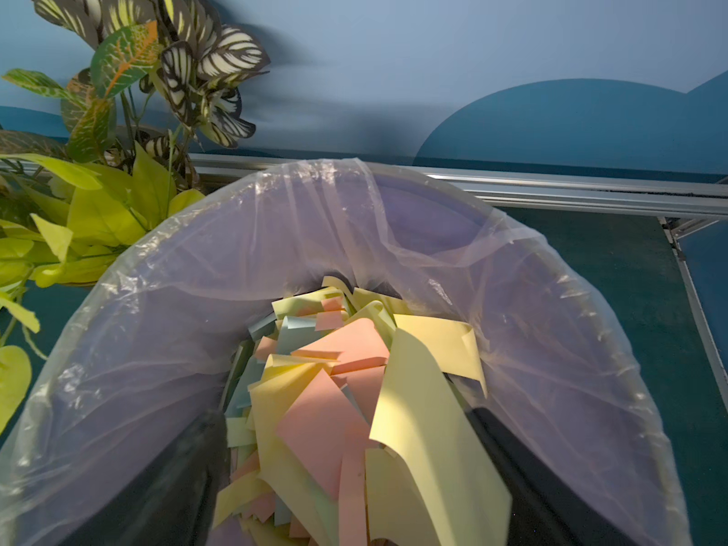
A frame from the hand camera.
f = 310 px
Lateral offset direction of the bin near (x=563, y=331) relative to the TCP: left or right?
Right

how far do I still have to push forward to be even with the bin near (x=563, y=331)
5.4cm

